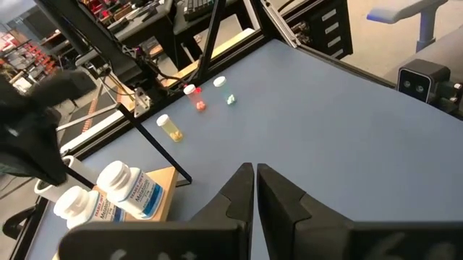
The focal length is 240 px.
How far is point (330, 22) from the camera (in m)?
0.675
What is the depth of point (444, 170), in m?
0.258
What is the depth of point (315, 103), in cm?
41.3
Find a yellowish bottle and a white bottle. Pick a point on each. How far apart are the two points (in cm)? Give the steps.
Yellowish bottle: at (164, 122), depth ≈ 47.9 cm
White bottle: at (134, 191), depth ≈ 30.5 cm
Offset in the image plane ≈ 9.9 cm
Depth offset = 47.9 - 30.5 = 17.4 cm
Total distance = sqrt(offset in the image plane^2 + depth offset^2) = sqrt(9.9^2 + 17.4^2) = 20.0 cm
